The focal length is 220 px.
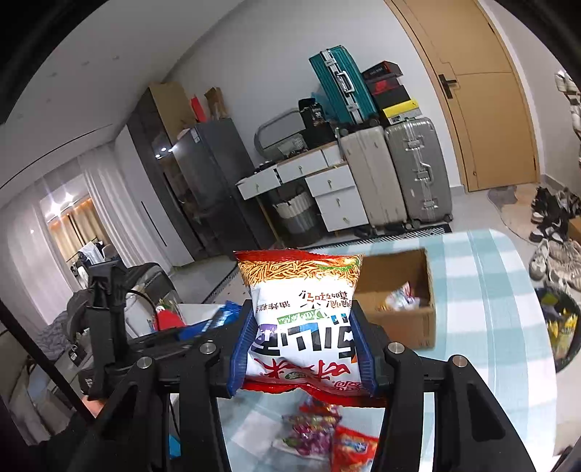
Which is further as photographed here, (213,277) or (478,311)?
(213,277)

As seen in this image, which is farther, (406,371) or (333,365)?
(333,365)

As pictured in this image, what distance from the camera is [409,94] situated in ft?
4.347

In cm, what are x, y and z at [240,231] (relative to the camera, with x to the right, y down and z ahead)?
(-60.4, -20.5, 216.8)

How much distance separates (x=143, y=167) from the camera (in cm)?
237.7

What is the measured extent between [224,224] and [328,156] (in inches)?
51.17

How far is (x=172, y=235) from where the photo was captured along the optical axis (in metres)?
2.840

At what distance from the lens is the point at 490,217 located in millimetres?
1180

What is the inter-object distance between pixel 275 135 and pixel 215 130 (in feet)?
1.914

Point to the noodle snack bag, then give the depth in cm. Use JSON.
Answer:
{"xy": [301, 313], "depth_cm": 9.5}

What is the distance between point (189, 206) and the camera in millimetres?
2390

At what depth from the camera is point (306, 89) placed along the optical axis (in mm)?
1593

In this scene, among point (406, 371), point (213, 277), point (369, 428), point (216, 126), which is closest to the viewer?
point (406, 371)

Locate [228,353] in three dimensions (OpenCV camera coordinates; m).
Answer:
(-0.027, 0.038, 0.075)

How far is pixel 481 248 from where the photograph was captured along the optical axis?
41.6 centimetres

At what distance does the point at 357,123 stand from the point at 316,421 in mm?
1548

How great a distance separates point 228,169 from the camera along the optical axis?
1.916m

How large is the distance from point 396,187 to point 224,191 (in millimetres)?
1494

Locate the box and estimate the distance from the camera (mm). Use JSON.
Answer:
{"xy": [396, 316], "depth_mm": 280}
